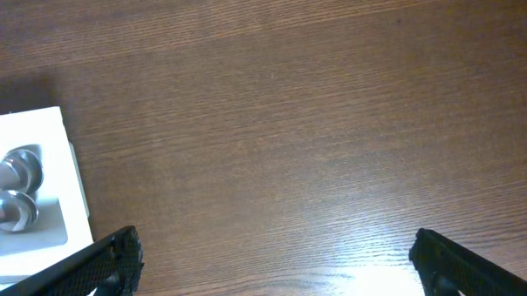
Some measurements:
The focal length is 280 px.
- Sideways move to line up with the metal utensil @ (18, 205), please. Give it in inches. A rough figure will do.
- About 9 in to the left, I think.
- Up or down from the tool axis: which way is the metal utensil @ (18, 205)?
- It's down in the gripper's frame.
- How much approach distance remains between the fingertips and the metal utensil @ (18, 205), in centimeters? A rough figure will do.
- The metal utensil @ (18, 205): 13 cm.
